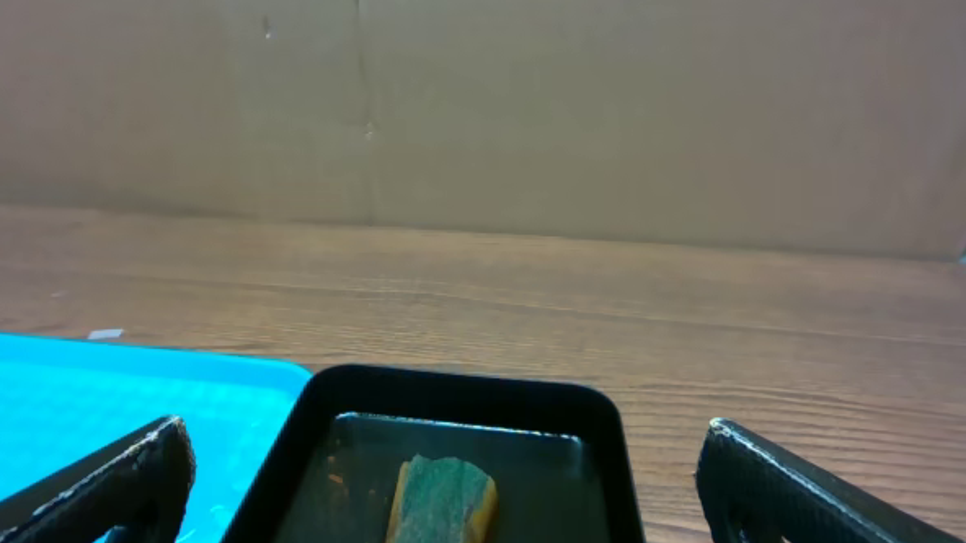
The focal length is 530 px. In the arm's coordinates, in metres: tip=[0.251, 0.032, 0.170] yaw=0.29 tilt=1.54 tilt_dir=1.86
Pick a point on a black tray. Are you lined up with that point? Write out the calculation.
Black tray: at (536, 431)
Going straight down, the gripper lands: below the image
Offset right in the image ~ 0.059 m
Offset up in the image ~ 0.182 m
Image right, in the arm's axes = (cos(yaw), sin(yaw)) = (cos(0.29), sin(0.29)) = (0.958, 0.286)
Image up, in the arm's axes = (-sin(yaw), cos(yaw)) = (-0.286, 0.958)
Move = offset right * image right + offset up * image up = 0.059 * (0.958, 0.286) + 0.182 * (-0.286, 0.958) = (0.004, 0.191) m
New position = tip + move = (0.251, 0.032) + (0.004, 0.191) = (0.255, 0.223) m
Length of the move = sqrt(0.004**2 + 0.191**2) = 0.191 m
Lined up (within 0.02 m)? 0.191 >= 0.02, so no
